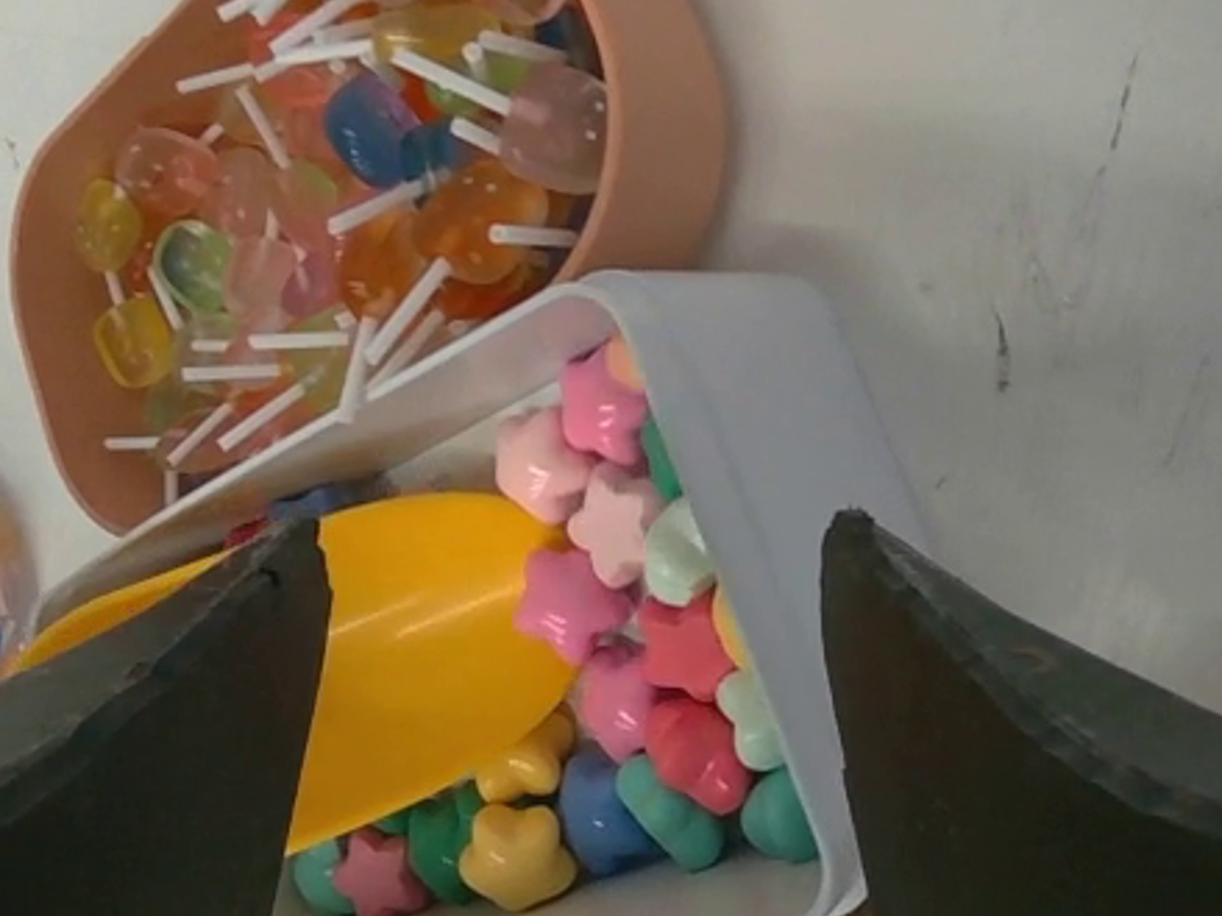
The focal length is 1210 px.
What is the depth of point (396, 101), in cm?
21.4
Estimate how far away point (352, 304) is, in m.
0.206
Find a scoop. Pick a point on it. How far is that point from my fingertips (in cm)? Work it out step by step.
Where the fingertips would meet: pixel (571, 545), depth ≈ 14.9 cm
Scoop: pixel (443, 683), depth ≈ 23.0 cm
Forward = object depth - fingertip depth = 23.0 - 14.9 = 8.1 cm
Right of the fingertips ≈ -2.5 cm
Down from the fingertips ≈ 3.6 cm
Total distance = √(forward² + right² + down²) = √(8.1² + (-2.5)² + 3.6²) = 9.2 cm
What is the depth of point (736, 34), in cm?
22.4
